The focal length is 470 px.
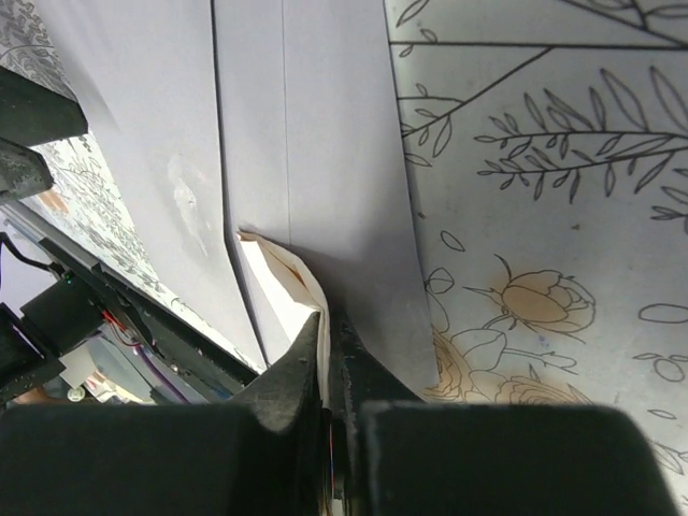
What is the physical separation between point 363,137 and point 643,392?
2.96 inches

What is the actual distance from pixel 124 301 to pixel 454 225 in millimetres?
387

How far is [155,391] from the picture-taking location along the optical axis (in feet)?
2.725

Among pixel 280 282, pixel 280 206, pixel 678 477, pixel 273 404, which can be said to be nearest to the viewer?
pixel 273 404

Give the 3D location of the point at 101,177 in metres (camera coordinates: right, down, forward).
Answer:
(-0.123, -0.041, 0.232)

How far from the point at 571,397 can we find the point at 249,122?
3.98 inches

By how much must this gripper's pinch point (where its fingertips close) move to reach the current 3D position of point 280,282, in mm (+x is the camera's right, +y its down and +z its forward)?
(-17, -12, 7)

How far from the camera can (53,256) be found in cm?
50.0

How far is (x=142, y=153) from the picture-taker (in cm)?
17.5

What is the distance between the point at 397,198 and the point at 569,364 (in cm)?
5.1

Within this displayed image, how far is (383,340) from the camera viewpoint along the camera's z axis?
145 millimetres

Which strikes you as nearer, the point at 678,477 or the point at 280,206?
the point at 678,477

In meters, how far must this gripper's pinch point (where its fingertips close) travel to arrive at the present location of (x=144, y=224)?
0.132

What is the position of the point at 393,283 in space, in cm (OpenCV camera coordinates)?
(1.3, 0.7, 12.1)

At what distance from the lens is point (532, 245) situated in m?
0.087

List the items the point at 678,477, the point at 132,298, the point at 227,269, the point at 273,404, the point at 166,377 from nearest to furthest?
the point at 273,404
the point at 678,477
the point at 227,269
the point at 132,298
the point at 166,377

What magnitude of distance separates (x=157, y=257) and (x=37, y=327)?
10.49 inches

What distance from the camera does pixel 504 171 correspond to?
0.264ft

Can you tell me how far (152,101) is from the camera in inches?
5.67

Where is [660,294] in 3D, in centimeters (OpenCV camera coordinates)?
(5.2, 0.6, 7.6)

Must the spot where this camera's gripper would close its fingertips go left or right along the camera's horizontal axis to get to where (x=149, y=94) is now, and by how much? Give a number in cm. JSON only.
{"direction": "left", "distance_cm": 5.5}

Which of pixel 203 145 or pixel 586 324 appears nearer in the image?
pixel 586 324

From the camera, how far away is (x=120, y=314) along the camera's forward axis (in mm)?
429

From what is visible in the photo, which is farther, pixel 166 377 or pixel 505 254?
pixel 166 377

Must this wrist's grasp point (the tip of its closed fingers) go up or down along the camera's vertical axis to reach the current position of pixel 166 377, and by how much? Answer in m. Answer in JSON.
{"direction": "down", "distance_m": 0.121}

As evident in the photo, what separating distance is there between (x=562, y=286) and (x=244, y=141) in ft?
0.279

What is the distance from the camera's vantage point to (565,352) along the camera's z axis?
99 millimetres
